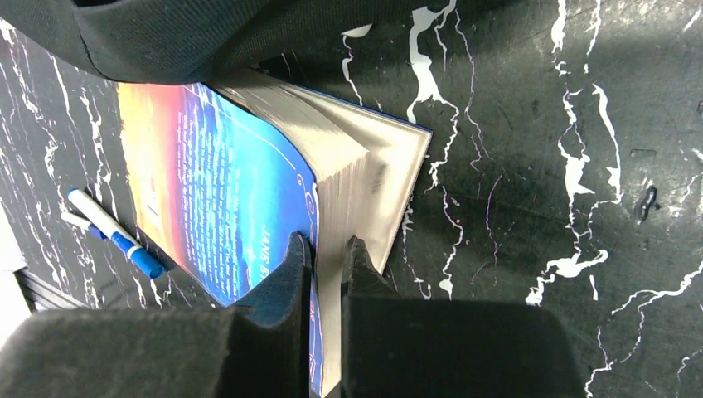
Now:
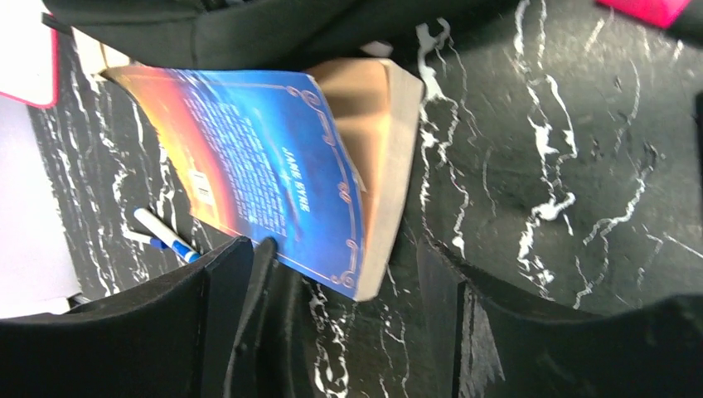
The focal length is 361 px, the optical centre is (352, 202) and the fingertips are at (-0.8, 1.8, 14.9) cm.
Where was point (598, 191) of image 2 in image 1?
[644, 253]
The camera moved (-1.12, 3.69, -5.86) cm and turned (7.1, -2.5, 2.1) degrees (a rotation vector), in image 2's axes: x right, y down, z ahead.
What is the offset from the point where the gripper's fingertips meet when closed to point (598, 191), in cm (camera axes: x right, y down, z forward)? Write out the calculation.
Match in image 1: (644, 253)
Lens distortion: small
Corrected for the turn = (644, 253) rotated by (-7.1, 2.5, -2.1) degrees = (681, 291)
Shift in y = 291 − 191 = 100 px
Pixels from centre = 291 − 202 = 89 px
Depth = (focal length × move down − pixels from centre × move ahead) ÷ shift = (361 × 3.69 − 89 × (-5.86)) ÷ 100 = (1332.09 − (-521.54)) ÷ 100 = 1853.63 ÷ 100 = 18.5 cm
Right of the camera ≈ 12.8 cm
Down from the camera ≈ -0.6 cm
From the fingertips = (right, down, depth) − fingertips = (12.8, -0.6, 18.5) − (-0.8, 1.8, 14.9) = (13.6, -2.4, 3.6) cm
Between the fingers? no
